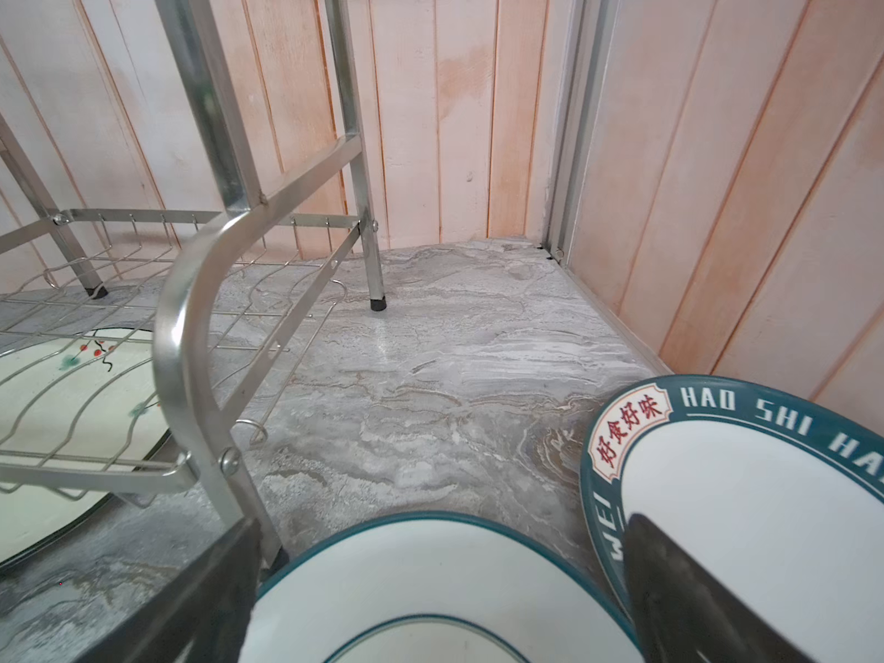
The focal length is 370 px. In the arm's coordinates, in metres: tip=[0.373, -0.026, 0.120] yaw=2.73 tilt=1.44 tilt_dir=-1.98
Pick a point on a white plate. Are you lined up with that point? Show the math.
White plate: at (435, 590)
Spot straight below the gripper: below the picture
Gap right in the picture ~ -0.004 m
Gap up in the picture ~ 0.028 m
Picture right, in the arm's axes = (cos(yaw), sin(yaw)) = (cos(2.73), sin(2.73)) = (-0.916, 0.400)
Picture up, in the arm's axes = (-sin(yaw), cos(yaw)) = (-0.400, -0.916)
Move = gap right * picture right + gap up * picture up = -0.004 * (-0.916, 0.400) + 0.028 * (-0.400, -0.916) = (-0.008, -0.027) m
New position = tip + move = (0.373, -0.026) + (-0.008, -0.027) = (0.365, -0.053) m
Distance to move = sqrt((-0.008)**2 + (-0.027)**2) = 0.028 m
Lined up (within 0.02 m)? 0.028 >= 0.02, so no
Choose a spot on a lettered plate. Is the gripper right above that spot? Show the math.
Lettered plate: at (796, 517)
Spot straight below the gripper: below the picture
Gap right in the picture ~ 0.189 m
Gap up in the picture ~ 0.059 m
Picture right, in the arm's axes = (cos(yaw), sin(yaw)) = (cos(2.73), sin(2.73)) = (-0.916, 0.400)
Picture up, in the arm's axes = (-sin(yaw), cos(yaw)) = (-0.400, -0.916)
Move = gap right * picture right + gap up * picture up = 0.189 * (-0.916, 0.400) + 0.059 * (-0.400, -0.916) = (-0.197, 0.022) m
New position = tip + move = (0.373, -0.026) + (-0.197, 0.022) = (0.176, -0.004) m
Distance to move = sqrt((-0.197)**2 + 0.022**2) = 0.198 m
Lined up (within 0.02 m)? 0.198 >= 0.02, so no
